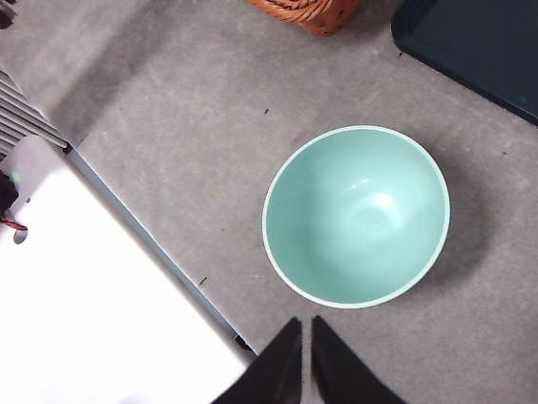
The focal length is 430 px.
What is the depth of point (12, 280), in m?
0.423
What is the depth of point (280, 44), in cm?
39.5
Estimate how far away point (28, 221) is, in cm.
43.8
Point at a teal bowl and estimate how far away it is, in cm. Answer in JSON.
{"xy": [356, 215], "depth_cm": 32.2}
